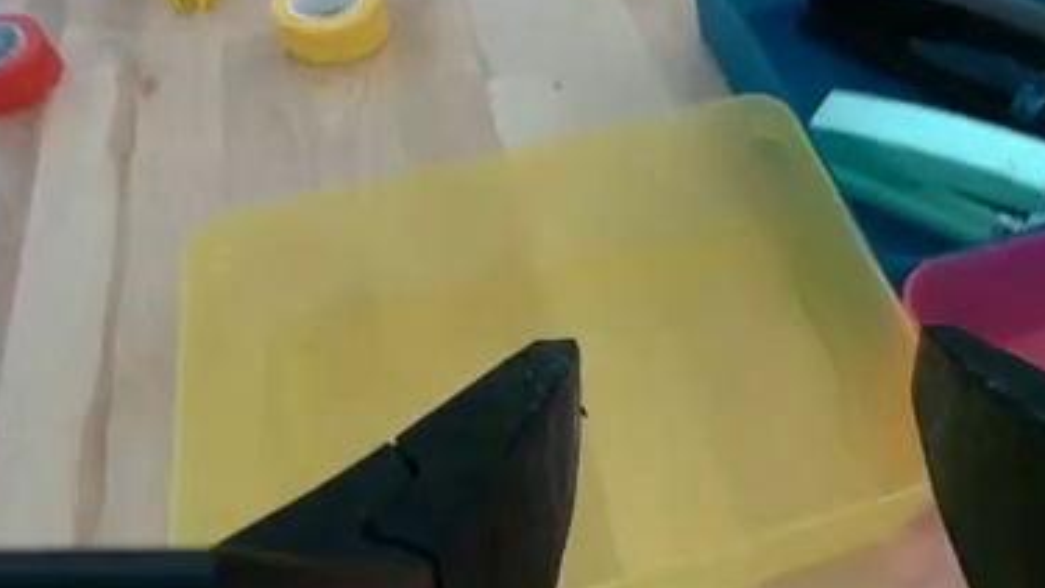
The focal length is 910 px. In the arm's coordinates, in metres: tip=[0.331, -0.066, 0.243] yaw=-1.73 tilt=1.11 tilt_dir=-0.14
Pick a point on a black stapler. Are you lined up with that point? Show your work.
Black stapler: at (979, 45)
Where the gripper would land if lowered vertically: below the picture
Gap right in the picture ≈ 0.140 m
Gap up in the picture ≈ 0.306 m
Picture right, in the arm's axes = (cos(yaw), sin(yaw)) = (cos(-1.73), sin(-1.73)) = (-0.159, -0.987)
Picture up, in the arm's axes = (-sin(yaw), cos(yaw)) = (0.987, -0.159)
Move = gap right × picture right + gap up × picture up = 0.140 × (-0.159, -0.987) + 0.306 × (0.987, -0.159) = (0.280, -0.187) m
Target = tip + move = (0.331, -0.066) + (0.280, -0.187) = (0.611, -0.253) m
Distance to move = √(0.280² + (-0.187)²) = 0.337 m
Lined up (within 0.02 m)? 0.337 ≥ 0.02, so no
